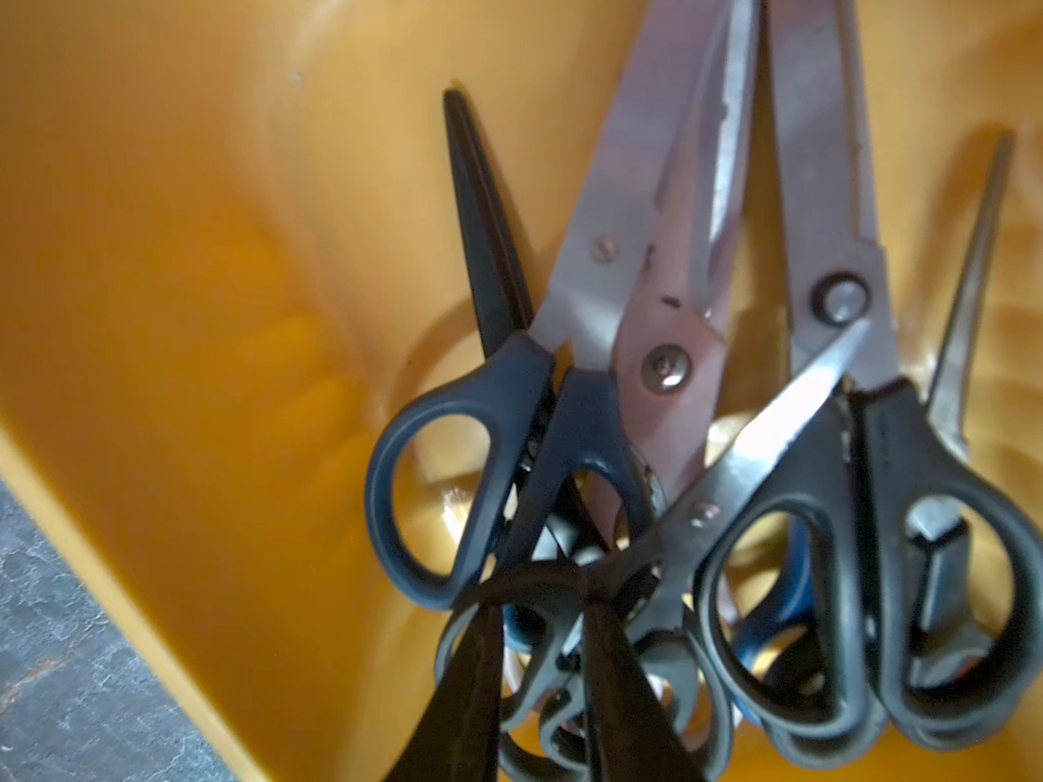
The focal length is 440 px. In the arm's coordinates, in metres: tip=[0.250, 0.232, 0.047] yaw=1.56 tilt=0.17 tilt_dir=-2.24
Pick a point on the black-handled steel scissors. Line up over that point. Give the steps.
Black-handled steel scissors: at (819, 473)
Going straight down, the gripper lands at: (540, 636)
Error right in the picture ≈ 0.054 m
Error up in the picture ≈ 0.037 m
Picture right, in the arm's axes = (cos(yaw), sin(yaw)) = (cos(1.56), sin(1.56)) = (0.011, 1.000)
Picture up, in the arm's axes = (-sin(yaw), cos(yaw)) = (-1.000, 0.011)
Move = error right × picture right + error up × picture up = 0.054 × (0.011, 1.000) + 0.037 × (-1.000, 0.011) = (-0.036, 0.054) m
Goal = tip + move = (0.250, 0.232) + (-0.036, 0.054) = (0.214, 0.286) m
Length of the move = √((-0.036)² + 0.054²) = 0.065 m
Already lined up (within 0.02 m)? 0.065 ≥ 0.02, so no
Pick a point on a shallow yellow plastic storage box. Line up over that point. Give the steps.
Shallow yellow plastic storage box: at (176, 352)
Going straight down, the gripper lands at: (540, 636)
Error right in the picture ≈ -0.063 m
Error up in the picture ≈ 0.059 m
Picture right, in the arm's axes = (cos(yaw), sin(yaw)) = (cos(1.56), sin(1.56)) = (0.011, 1.000)
Picture up, in the arm's axes = (-sin(yaw), cos(yaw)) = (-1.000, 0.011)
Move = error right × picture right + error up × picture up = -0.063 × (0.011, 1.000) + 0.059 × (-1.000, 0.011) = (-0.060, -0.062) m
Goal = tip + move = (0.250, 0.232) + (-0.060, -0.062) = (0.190, 0.170) m
Length of the move = √((-0.060)² + (-0.062)²) = 0.086 m
Already lined up (within 0.02 m)? 0.086 ≥ 0.02, so no
